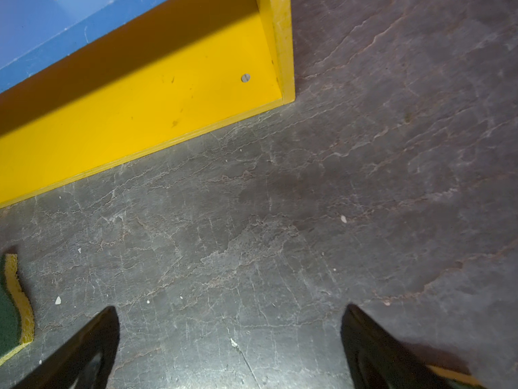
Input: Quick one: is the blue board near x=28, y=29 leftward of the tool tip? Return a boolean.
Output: true
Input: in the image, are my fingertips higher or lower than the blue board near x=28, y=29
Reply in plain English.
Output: In the image, the fingertips appear lower than the blue board near x=28, y=29.
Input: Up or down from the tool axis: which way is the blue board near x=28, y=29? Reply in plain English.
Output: To aim directly at the blue board near x=28, y=29, the end effector must shift, in its own frame, up.
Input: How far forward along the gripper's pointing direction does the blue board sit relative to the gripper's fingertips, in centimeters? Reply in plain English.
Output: Along where the gripper points, the separation between its tips and the blue board is 10.4 cm.
